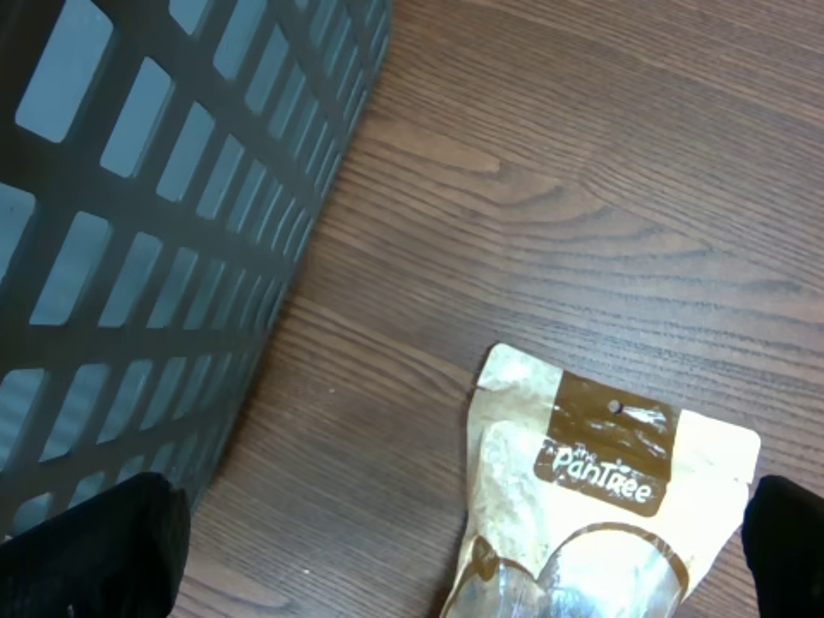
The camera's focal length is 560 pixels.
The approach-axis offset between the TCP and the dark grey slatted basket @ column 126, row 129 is 6 cm.
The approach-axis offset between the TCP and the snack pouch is 16 cm.
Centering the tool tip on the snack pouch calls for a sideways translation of 9 cm right.
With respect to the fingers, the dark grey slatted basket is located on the left.
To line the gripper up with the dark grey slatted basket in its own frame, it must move 5 cm up.
